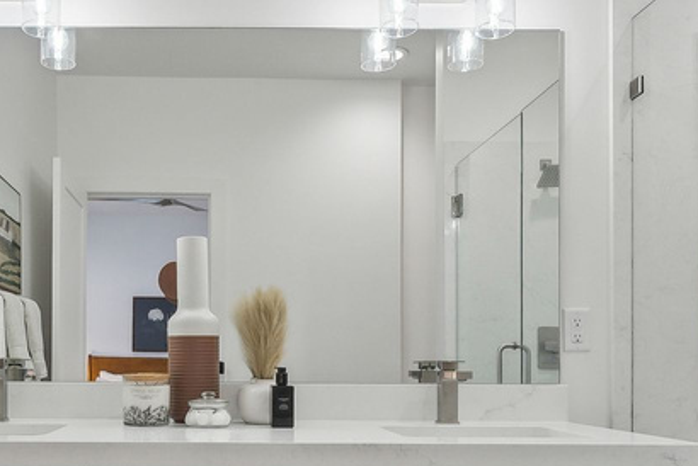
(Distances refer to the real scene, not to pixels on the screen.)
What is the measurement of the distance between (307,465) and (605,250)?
3.73ft

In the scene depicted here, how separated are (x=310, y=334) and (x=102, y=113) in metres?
0.78

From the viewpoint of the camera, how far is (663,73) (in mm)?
2268

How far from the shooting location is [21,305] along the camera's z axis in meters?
2.07

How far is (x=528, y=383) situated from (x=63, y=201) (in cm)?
127

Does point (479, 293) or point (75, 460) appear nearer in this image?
point (75, 460)

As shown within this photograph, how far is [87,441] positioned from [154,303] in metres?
0.68

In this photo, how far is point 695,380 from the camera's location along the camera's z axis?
6.93ft

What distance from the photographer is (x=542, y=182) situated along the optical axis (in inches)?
91.5

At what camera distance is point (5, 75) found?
7.06 feet

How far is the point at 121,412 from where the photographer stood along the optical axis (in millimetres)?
2088

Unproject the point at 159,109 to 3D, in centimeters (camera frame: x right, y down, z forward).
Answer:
(-49, -31, 219)

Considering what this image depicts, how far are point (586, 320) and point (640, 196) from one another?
333 millimetres

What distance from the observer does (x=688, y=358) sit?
2.13 meters

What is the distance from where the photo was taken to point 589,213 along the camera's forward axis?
2338 mm

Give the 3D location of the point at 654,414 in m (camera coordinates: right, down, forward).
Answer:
(0.72, 0.45, 2.19)

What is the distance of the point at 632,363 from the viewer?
7.47 feet

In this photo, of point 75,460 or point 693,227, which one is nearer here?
point 75,460

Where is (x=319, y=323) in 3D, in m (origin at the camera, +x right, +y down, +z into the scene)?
(-0.08, 0.24, 2.19)

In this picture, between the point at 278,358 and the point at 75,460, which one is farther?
the point at 278,358

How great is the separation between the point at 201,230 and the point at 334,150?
15.6 inches
